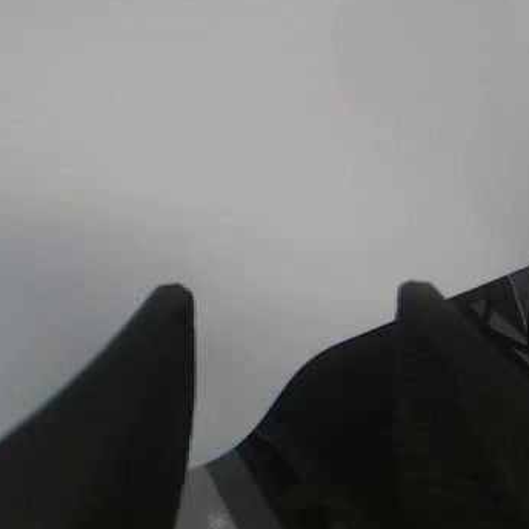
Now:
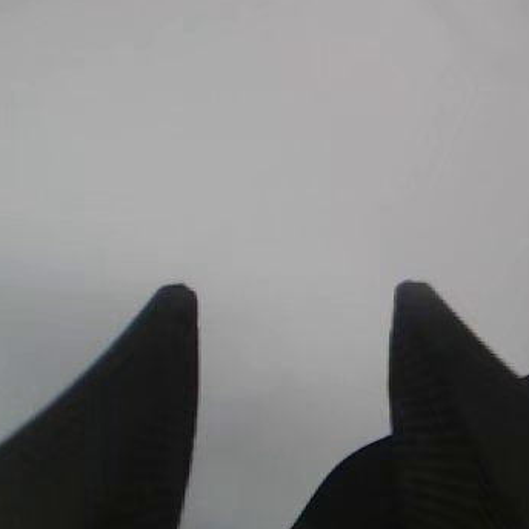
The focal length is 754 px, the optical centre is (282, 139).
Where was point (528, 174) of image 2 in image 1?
[504, 84]
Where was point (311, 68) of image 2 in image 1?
out of view
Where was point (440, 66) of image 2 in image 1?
out of view
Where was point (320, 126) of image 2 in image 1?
[292, 30]
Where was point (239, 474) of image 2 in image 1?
[203, 375]
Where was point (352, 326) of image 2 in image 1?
[320, 234]
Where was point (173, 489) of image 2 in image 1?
on the gripper
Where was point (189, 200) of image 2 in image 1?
[154, 104]
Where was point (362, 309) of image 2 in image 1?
[330, 217]
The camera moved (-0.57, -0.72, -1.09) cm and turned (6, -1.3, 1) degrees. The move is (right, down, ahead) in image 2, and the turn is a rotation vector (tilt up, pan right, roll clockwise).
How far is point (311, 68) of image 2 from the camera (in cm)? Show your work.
In image 1: out of view, so can't triangulate
Depth ≈ 35.0 cm
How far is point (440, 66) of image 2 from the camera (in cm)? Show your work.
In image 1: out of view, so can't triangulate
Depth ≈ 36.4 cm
